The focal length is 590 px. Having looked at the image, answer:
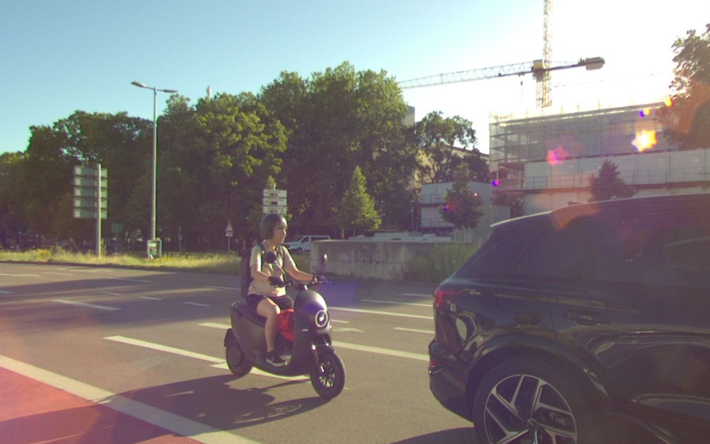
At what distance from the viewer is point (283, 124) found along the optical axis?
2823 inches

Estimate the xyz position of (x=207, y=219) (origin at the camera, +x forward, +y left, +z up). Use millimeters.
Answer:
(75230, 18403, 247)

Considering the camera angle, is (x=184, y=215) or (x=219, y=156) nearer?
(x=219, y=156)

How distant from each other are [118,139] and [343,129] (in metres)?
29.3

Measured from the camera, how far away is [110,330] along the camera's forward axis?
9438 millimetres

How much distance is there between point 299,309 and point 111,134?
77654 mm

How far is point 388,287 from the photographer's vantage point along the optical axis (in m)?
15.9

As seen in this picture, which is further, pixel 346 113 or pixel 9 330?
pixel 346 113

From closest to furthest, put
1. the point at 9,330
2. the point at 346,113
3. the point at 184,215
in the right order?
the point at 9,330, the point at 184,215, the point at 346,113

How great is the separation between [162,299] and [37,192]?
77.4 metres

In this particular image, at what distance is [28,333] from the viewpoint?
31.0ft

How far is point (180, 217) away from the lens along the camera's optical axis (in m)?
68.3

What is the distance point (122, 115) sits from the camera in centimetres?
7972

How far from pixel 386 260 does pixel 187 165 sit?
56.5m

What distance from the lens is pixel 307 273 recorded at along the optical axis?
5950 millimetres

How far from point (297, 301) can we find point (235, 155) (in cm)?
6332

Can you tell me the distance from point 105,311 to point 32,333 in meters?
2.69

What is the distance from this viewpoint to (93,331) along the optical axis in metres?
9.43

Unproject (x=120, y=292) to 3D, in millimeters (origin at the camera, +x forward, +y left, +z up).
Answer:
(16480, 6407, -1864)

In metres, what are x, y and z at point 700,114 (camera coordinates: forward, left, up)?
(53.71, -32.24, 9.76)

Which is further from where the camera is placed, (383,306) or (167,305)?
(167,305)

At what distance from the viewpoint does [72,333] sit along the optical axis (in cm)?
934

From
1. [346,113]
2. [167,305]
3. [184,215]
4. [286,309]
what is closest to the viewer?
[286,309]
